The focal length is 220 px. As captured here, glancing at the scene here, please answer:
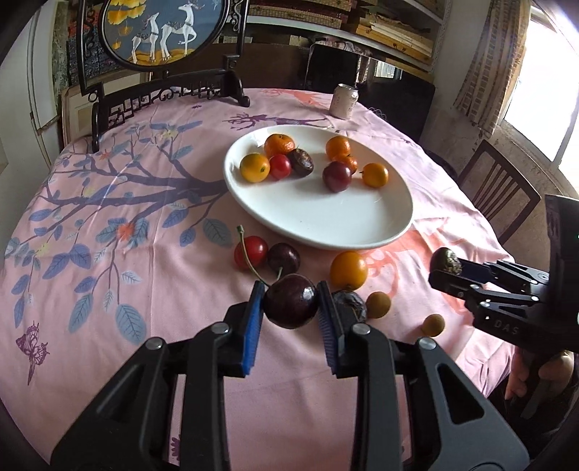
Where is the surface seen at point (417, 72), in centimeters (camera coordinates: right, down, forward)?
(88.5, -108.5, 105.6)

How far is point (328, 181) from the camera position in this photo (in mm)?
277

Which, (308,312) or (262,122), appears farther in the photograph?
(262,122)

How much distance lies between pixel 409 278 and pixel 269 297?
18.8 cm

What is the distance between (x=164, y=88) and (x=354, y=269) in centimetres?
53.1

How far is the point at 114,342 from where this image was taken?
12.5 cm

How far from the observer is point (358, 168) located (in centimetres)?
33.9

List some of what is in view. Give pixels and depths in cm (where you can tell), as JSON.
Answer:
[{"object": "red cherry", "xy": [251, 250], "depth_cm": 19.0}, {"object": "dark stand", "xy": [163, 32]}, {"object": "white plate", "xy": [325, 217], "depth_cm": 25.6}, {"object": "dark cherry", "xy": [290, 300], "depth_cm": 10.6}, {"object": "wooden chair", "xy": [499, 195]}]

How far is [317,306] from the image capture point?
0.11 metres

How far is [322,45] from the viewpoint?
86.9cm

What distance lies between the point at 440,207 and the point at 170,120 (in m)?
0.56

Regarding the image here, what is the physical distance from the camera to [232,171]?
9.91 inches

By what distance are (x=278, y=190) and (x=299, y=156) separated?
56 millimetres

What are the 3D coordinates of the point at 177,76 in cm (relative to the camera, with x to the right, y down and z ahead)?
(-25.8, -35.2, 37.2)

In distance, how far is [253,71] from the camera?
94.9 cm

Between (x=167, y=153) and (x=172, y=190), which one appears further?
(x=167, y=153)

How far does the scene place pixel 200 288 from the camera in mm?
179

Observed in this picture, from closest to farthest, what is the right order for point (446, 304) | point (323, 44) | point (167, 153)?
point (446, 304), point (167, 153), point (323, 44)
